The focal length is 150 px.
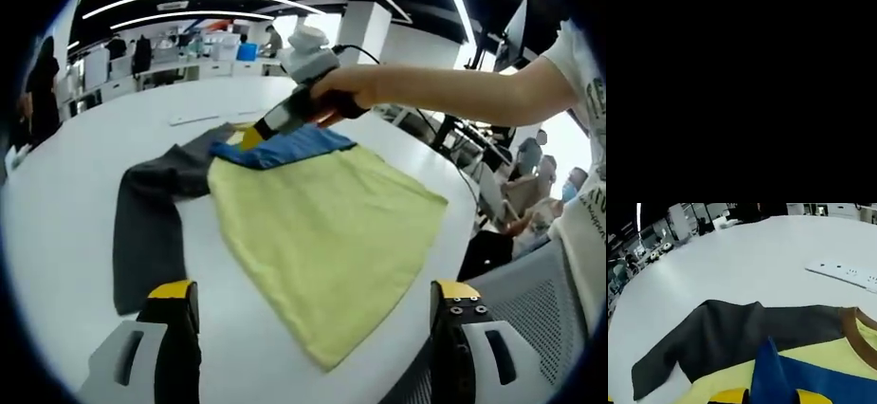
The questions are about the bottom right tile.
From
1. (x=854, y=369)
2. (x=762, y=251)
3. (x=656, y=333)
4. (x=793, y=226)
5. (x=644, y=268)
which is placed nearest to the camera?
(x=854, y=369)

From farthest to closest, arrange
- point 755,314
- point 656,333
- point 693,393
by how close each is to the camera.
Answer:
1. point 656,333
2. point 755,314
3. point 693,393

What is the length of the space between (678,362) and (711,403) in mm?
150

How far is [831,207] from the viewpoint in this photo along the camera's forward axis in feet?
4.817

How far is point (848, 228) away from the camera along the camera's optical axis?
444mm

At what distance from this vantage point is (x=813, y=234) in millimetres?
445

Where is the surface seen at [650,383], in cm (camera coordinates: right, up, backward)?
(-15.8, -12.3, -19.0)

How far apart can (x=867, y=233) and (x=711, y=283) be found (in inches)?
22.47

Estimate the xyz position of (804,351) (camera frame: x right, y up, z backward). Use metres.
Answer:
(0.067, -0.053, -0.151)

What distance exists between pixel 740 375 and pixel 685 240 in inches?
51.74

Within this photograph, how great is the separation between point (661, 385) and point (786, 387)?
0.600 feet

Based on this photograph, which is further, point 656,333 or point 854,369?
point 656,333

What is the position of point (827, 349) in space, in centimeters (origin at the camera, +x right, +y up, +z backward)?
(9.2, -5.0, -14.1)

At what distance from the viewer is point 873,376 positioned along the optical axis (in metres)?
0.094

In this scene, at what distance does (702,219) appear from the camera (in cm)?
114.5

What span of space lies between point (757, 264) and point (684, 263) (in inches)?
16.62

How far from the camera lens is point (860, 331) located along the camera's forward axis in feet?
0.445

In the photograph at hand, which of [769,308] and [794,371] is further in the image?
[769,308]

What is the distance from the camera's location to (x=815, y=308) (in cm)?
19.1

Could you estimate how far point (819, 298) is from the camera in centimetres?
20.8

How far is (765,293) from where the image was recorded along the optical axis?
260 millimetres

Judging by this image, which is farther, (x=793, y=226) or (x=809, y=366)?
(x=793, y=226)

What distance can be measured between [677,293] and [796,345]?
35.2cm
